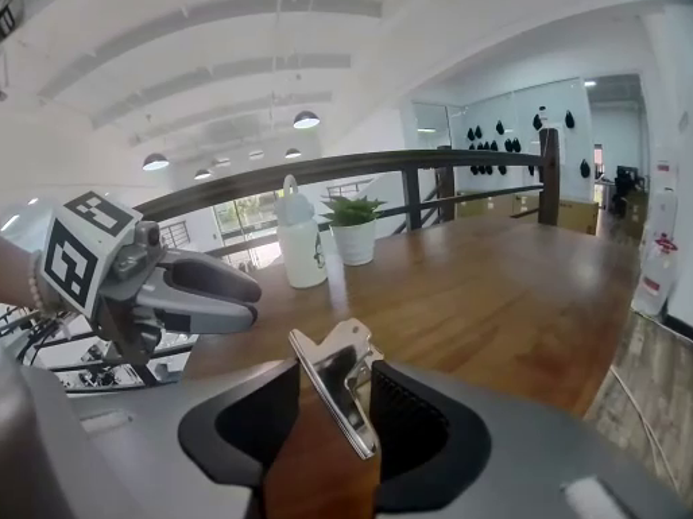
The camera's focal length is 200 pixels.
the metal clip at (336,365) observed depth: 188 mm
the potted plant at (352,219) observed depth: 423 mm
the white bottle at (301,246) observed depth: 374 mm
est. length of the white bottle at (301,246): 211 mm
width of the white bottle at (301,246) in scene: 73 mm
